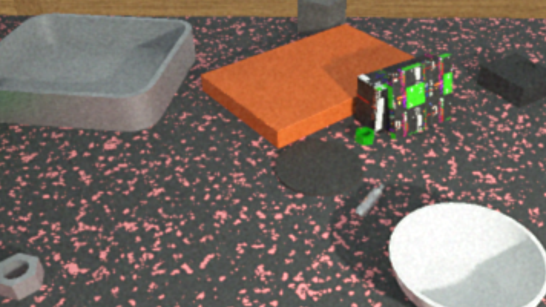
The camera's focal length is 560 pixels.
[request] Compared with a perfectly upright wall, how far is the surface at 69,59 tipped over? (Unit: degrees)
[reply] 90
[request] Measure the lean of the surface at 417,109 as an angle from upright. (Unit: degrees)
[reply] 13
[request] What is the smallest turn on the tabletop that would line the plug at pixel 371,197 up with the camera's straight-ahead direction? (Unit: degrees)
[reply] 36
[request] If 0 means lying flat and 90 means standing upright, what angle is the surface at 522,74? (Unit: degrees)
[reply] 4
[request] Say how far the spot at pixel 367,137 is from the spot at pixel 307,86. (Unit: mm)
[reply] 109
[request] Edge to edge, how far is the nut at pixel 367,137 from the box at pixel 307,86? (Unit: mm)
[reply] 35
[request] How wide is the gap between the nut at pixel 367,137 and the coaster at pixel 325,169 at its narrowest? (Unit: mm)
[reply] 17
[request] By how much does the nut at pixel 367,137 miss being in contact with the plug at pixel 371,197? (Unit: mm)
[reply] 75
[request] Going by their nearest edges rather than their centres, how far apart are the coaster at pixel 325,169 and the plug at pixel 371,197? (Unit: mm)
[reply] 21
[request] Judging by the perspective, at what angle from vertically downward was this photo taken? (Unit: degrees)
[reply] 54
